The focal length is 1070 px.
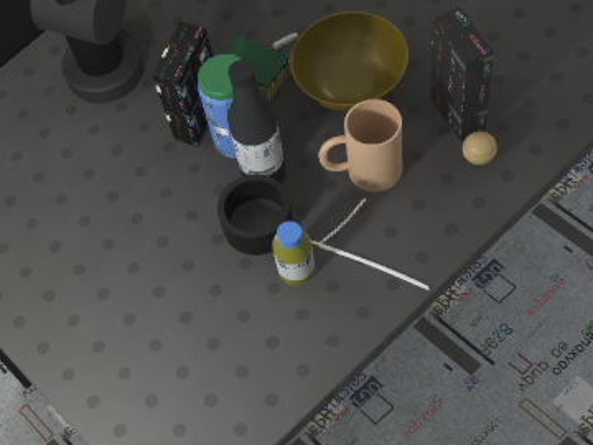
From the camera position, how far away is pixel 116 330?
136.6 cm

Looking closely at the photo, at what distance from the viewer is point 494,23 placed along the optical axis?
1543mm

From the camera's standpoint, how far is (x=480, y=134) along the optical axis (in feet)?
4.62

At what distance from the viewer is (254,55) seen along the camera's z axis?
4.981ft

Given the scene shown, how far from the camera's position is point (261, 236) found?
135.9cm

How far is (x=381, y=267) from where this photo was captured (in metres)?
1.37

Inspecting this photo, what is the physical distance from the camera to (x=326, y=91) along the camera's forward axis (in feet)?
4.95

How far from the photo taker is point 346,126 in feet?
4.44

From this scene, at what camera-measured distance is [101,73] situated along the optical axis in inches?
59.84

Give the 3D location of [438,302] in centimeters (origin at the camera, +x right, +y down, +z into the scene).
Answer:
(29.3, 16.6, 227.4)

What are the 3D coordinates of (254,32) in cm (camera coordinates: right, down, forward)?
(-6.2, -27.8, 158.0)

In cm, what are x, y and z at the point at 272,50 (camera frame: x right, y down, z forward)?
(-3.4, -24.1, 152.0)
